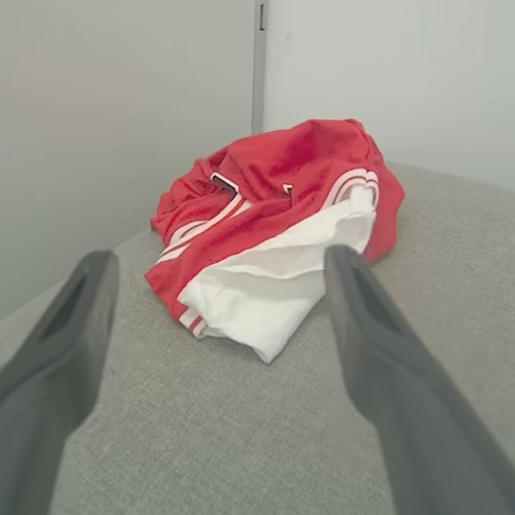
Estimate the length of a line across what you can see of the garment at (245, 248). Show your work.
True span ≈ 17.4 cm
Opposite edges: (173, 317), (367, 135)
Span in the image = √((367 - 173)² + (317 - 135)²) = 266 px
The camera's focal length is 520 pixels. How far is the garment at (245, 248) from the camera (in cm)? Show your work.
Depth = focal length · true span / span in the image = 520 · 17.4 / 266 = 34.0 cm
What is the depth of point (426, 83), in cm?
68.6
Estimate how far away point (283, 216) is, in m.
0.332
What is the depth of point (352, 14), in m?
0.704
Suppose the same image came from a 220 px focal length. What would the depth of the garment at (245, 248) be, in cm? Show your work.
Depth = focal length · true span / span in the image = 220 · 17.4 / 266 = 14.4 cm
